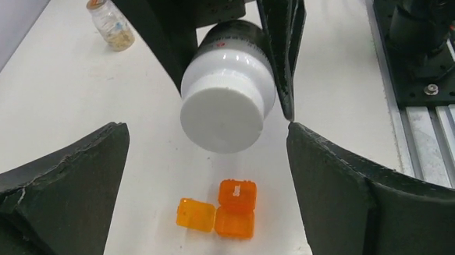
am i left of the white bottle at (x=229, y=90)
Yes
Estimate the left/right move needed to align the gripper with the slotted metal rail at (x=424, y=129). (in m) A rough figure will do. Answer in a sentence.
The arm's lateral step to align the jaws with the slotted metal rail at (x=424, y=129) is 0.24m to the right.
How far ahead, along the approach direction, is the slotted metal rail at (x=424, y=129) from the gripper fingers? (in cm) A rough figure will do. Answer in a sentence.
For the fingertips to be even with the slotted metal rail at (x=424, y=129), the arm must advance 11cm.
